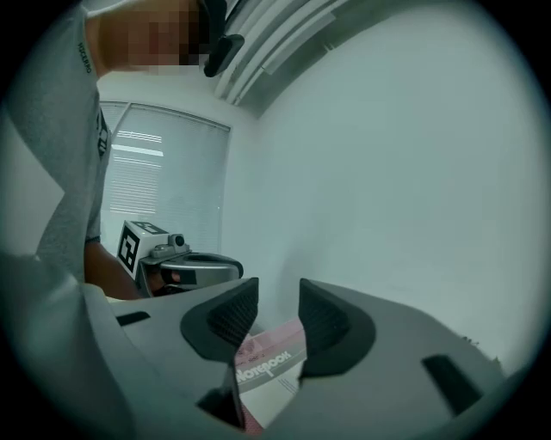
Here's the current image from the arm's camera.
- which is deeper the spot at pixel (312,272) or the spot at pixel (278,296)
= spot at pixel (278,296)
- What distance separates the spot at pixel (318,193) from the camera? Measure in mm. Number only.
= 625
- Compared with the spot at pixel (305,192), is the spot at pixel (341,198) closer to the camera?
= yes
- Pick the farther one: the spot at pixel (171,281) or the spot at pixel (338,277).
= spot at pixel (338,277)
